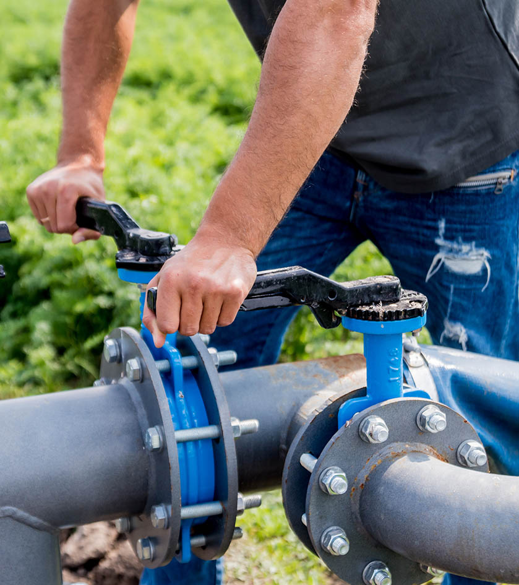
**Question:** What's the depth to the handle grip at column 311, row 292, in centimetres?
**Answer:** The camera is 130 cm from the handle grip at column 311, row 292.

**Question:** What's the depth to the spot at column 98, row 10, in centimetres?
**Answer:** The camera is 172 cm from the spot at column 98, row 10.

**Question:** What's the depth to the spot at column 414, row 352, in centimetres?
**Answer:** The camera is 144 cm from the spot at column 414, row 352.

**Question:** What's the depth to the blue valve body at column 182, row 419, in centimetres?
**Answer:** The camera is 136 cm from the blue valve body at column 182, row 419.

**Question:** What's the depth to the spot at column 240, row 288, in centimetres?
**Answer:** The camera is 125 cm from the spot at column 240, row 288.

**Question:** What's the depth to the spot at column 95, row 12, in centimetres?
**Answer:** The camera is 172 cm from the spot at column 95, row 12.

